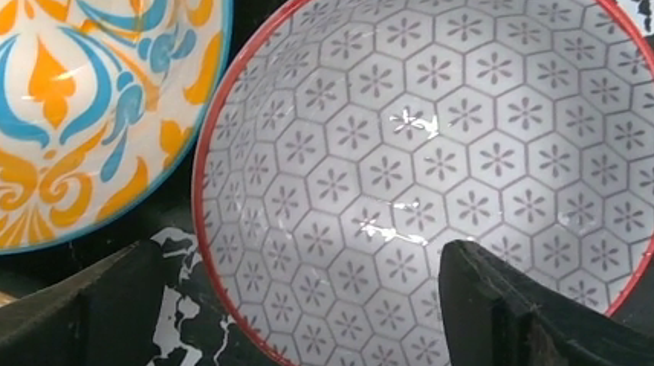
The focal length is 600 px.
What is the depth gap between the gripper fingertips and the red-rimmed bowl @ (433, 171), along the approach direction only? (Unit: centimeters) 4.1
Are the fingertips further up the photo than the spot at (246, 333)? yes
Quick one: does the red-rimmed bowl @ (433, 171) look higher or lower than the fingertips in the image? higher
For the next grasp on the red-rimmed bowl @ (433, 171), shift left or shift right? right
